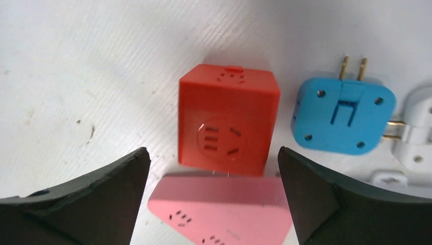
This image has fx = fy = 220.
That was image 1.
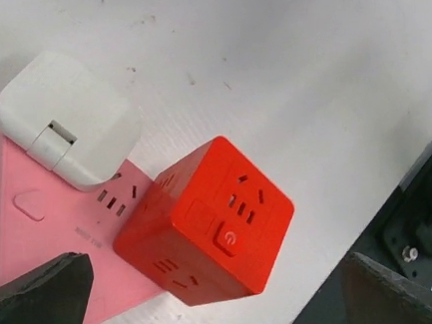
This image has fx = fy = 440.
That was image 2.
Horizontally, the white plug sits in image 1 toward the right.
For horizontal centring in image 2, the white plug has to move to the right.
